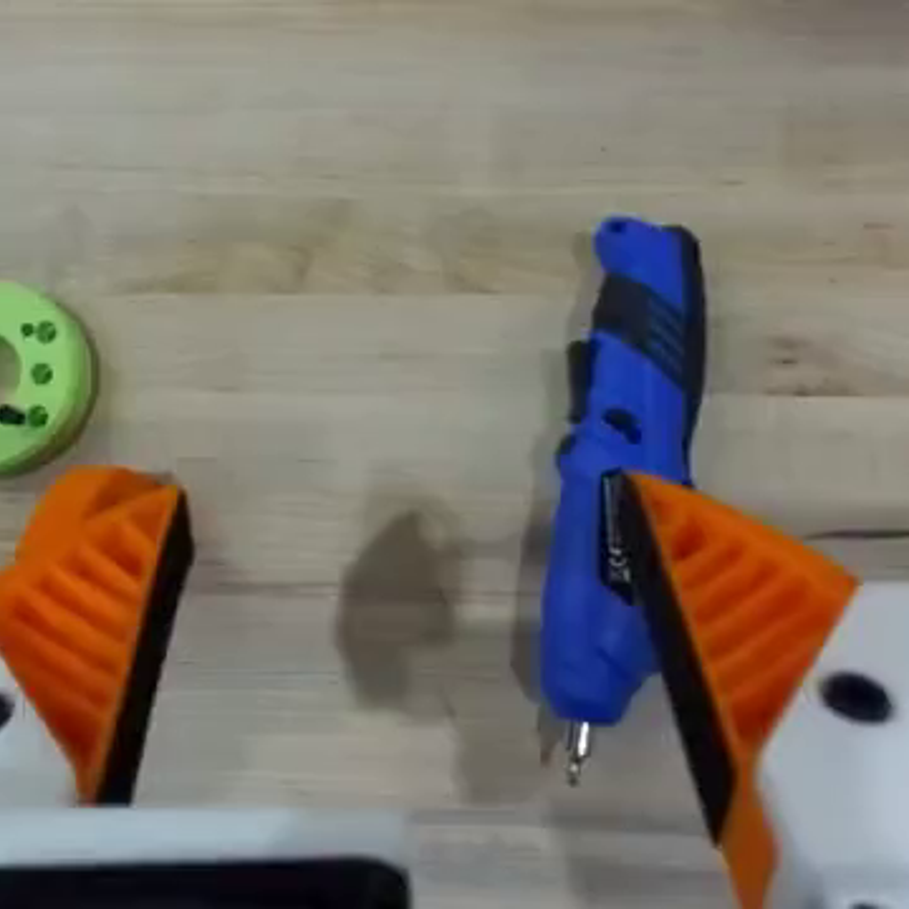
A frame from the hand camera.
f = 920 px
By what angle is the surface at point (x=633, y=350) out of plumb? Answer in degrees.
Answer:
79
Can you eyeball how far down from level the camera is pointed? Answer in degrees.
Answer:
82
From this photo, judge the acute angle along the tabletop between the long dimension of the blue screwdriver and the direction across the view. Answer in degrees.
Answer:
83
